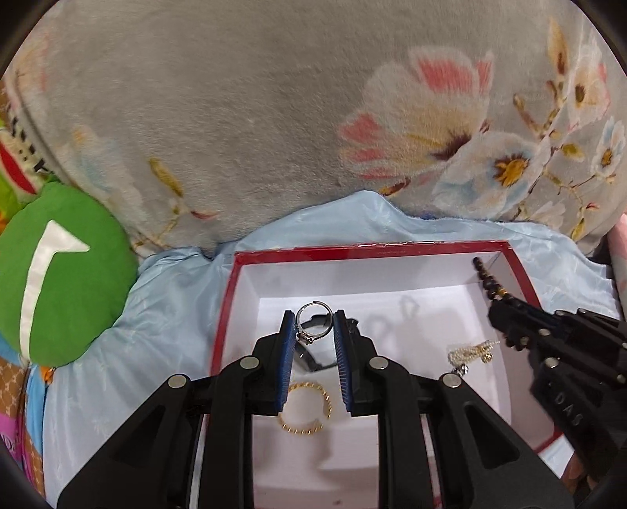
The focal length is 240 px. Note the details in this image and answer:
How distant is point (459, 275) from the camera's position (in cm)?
27.5

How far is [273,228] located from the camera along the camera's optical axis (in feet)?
1.074

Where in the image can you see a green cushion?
(63, 273)

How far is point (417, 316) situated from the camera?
272 mm

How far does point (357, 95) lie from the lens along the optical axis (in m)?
0.193

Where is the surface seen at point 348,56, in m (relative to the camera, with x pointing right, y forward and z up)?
(0.031, 0.158, 0.174)

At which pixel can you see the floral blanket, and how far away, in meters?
(274, 117), 0.213 meters

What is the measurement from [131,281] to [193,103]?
1.078 feet

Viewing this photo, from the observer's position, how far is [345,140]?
23.9cm

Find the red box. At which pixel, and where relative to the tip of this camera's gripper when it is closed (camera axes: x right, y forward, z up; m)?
(392, 249), offset (0.081, 0.106, 0.040)

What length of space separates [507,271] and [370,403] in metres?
0.274

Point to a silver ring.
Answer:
(314,325)

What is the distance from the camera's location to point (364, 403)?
0.066 m

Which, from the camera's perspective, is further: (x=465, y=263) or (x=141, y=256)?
(x=141, y=256)

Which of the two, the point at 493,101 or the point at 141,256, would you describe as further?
the point at 141,256

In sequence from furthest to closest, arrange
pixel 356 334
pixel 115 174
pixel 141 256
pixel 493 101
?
pixel 141 256 > pixel 115 174 > pixel 493 101 > pixel 356 334

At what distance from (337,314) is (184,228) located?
1.022ft

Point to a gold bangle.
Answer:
(306, 409)

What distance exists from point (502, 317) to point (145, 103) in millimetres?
360

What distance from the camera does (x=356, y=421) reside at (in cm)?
20.2

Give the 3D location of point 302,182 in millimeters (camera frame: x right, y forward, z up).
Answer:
(-13, 293, 90)

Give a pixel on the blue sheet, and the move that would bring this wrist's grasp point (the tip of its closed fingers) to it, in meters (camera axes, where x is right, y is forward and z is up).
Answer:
(165, 313), offset (-0.208, 0.155, -0.049)

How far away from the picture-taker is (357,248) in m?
0.238
